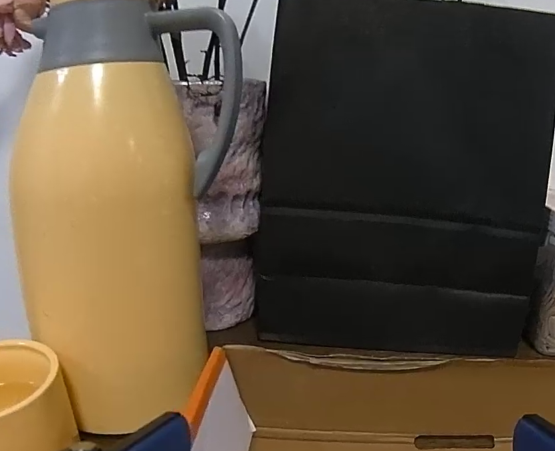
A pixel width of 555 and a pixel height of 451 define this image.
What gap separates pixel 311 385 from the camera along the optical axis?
31.2 centimetres

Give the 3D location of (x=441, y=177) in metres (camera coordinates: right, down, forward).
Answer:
(0.141, -0.044, 0.415)

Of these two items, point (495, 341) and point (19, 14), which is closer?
point (19, 14)

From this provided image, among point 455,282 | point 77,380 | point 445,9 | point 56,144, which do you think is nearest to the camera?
point 56,144

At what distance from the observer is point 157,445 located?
117 millimetres

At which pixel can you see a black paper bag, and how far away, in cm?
[406,179], 42.3 cm

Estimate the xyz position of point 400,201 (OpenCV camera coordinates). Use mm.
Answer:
(107, -22, 428)

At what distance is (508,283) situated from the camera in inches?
16.51

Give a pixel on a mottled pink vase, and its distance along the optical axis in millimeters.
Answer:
[229,199], 449 millimeters

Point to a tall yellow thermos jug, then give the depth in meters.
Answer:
(105,232), 0.298 meters

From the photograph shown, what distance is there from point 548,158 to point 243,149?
27.1 cm

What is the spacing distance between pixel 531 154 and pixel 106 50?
1.129ft

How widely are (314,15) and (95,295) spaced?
0.951 ft

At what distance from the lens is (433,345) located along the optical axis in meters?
0.445

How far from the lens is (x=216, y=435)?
10.18 inches

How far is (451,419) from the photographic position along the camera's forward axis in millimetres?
307

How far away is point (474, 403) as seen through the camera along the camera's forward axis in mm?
302

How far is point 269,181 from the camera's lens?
446 mm

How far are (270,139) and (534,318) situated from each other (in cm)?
31.0

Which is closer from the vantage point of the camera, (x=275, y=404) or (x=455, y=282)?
(x=275, y=404)
